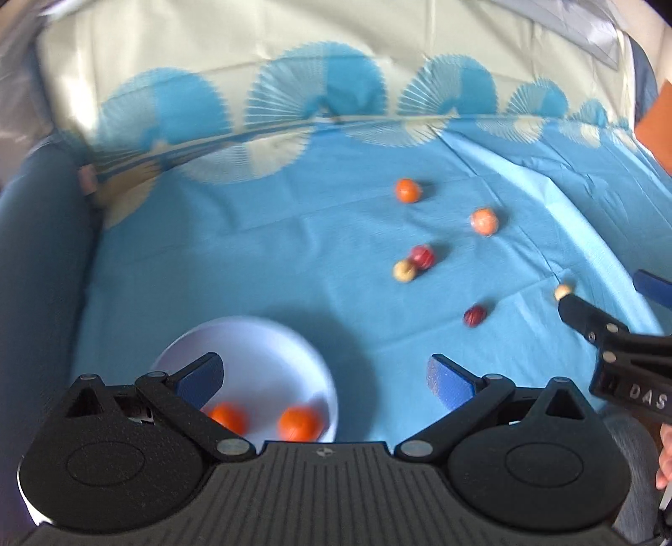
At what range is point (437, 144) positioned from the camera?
525mm

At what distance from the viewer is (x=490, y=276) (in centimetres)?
36.7

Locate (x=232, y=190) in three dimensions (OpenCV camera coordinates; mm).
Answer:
(-151, -143, 468)

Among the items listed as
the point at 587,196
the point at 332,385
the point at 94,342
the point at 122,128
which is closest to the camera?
the point at 332,385

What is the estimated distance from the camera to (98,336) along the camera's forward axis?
32.8 centimetres

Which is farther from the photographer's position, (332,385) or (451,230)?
(451,230)

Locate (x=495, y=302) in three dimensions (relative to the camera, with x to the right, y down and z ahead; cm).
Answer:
(20.7, 2.7, 34.5)

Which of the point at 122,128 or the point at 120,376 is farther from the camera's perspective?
the point at 122,128

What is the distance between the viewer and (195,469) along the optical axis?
0.050 meters

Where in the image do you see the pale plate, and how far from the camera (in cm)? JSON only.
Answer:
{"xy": [269, 357], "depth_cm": 30.9}

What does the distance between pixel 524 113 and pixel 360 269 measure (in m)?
0.659

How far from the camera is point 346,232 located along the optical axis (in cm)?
41.3

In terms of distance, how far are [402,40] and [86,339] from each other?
0.717 m

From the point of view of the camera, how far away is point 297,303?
359 millimetres

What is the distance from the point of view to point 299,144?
1.713 ft

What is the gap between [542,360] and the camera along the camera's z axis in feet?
0.973

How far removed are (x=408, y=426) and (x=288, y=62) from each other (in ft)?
1.834

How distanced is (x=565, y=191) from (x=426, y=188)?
1.019 ft
